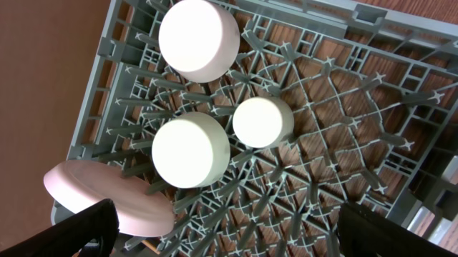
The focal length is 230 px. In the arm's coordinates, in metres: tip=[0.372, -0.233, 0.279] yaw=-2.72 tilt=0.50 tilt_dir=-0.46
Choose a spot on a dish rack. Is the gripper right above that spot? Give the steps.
Dish rack: at (353, 59)
Where the gripper would land: (287, 142)
Offset right in the image ≈ 0.088 m
Offset up in the image ≈ 0.118 m
Image right, in the arm's axes = (cos(yaw), sin(yaw)) = (cos(-2.72), sin(-2.72)) = (-0.912, -0.409)
Image up, in the arm's axes = (-sin(yaw), cos(yaw)) = (0.409, -0.912)
Move = offset right × image right + offset up × image up = 0.088 × (-0.912, -0.409) + 0.118 × (0.409, -0.912) = (-0.032, -0.144) m
Target = tip + move = (0.372, -0.233) + (-0.032, -0.144) = (0.340, -0.377) m
Length of the move = √((-0.032)² + (-0.144)²) = 0.148 m
Lined up (within 0.02 m)? 0.148 ≥ 0.02, so no
